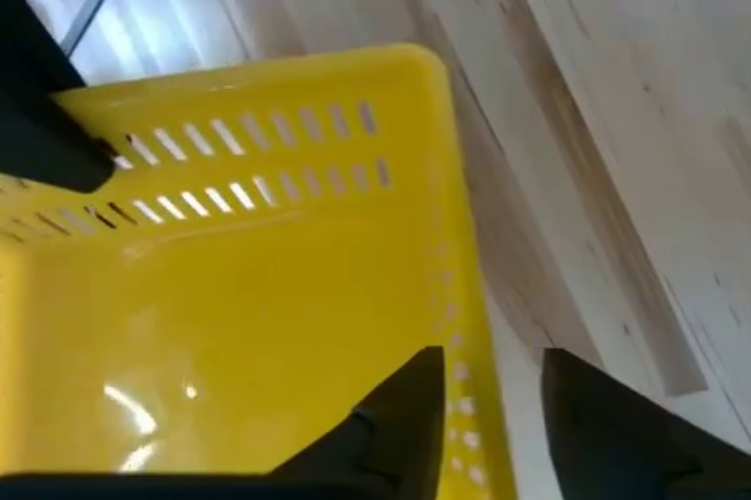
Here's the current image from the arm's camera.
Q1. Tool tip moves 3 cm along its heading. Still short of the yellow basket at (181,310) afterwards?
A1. Yes.

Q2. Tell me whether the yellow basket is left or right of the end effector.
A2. left

